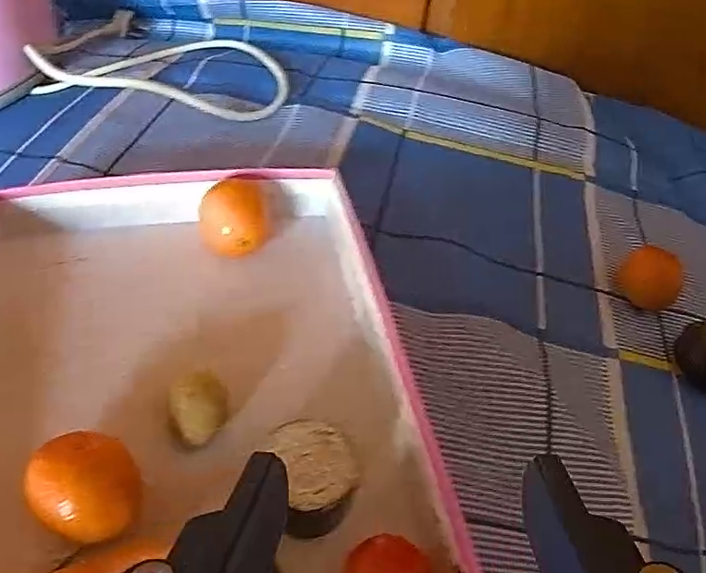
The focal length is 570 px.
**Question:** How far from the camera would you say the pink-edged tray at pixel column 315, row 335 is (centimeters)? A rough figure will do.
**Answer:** 25 cm.

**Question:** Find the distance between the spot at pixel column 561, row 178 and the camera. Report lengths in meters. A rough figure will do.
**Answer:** 0.37 m.

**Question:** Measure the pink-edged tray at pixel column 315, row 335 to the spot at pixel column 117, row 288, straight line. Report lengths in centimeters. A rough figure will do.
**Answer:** 10 cm.

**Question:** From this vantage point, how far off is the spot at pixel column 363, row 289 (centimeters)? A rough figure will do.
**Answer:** 25 cm.

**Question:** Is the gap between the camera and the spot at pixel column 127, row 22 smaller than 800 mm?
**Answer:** Yes.

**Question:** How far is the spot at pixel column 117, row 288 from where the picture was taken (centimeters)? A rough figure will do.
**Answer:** 25 cm.

